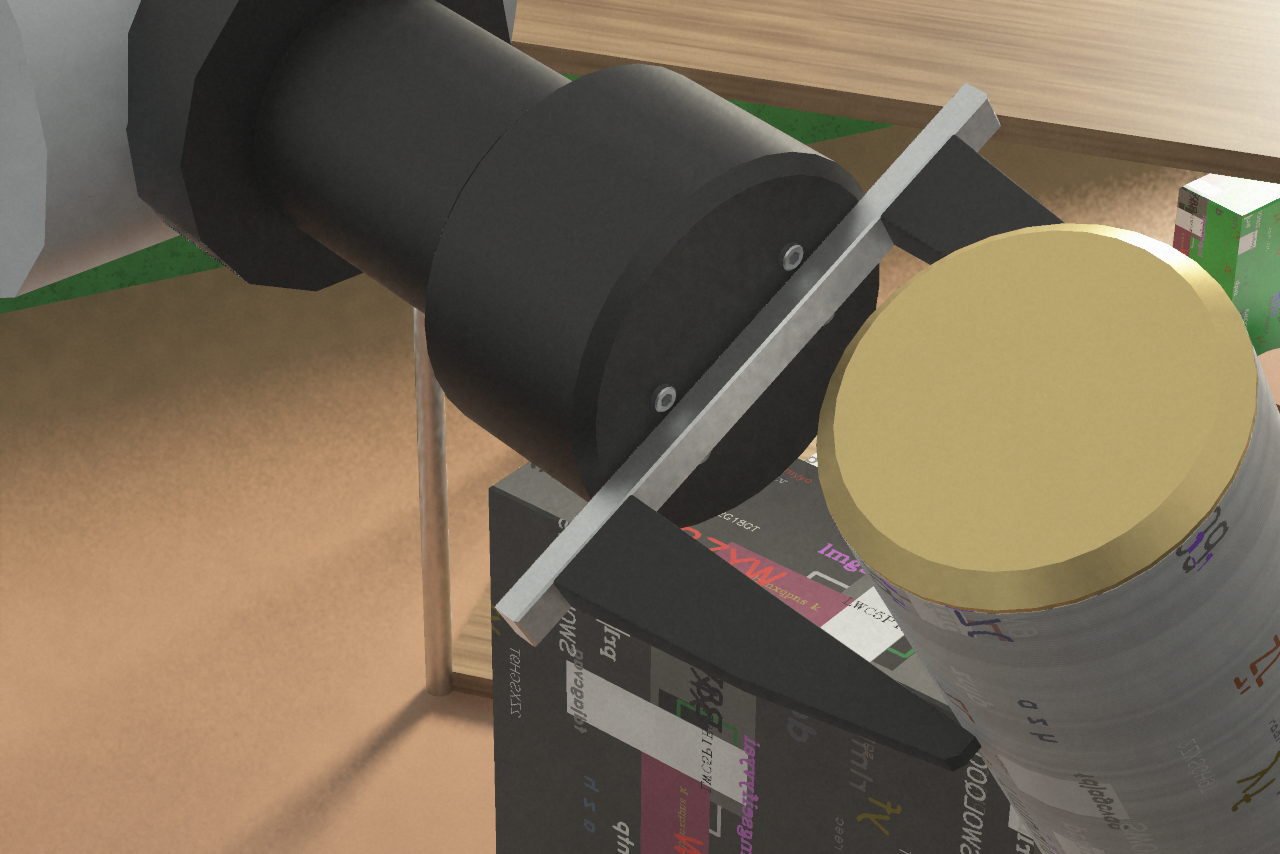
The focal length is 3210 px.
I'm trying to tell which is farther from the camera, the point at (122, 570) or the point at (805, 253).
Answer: the point at (122, 570)
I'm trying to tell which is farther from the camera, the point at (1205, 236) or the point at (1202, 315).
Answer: the point at (1205, 236)
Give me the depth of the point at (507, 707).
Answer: approx. 834 mm
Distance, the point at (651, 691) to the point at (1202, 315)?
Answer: approx. 349 mm
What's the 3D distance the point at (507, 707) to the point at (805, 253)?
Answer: approx. 294 mm
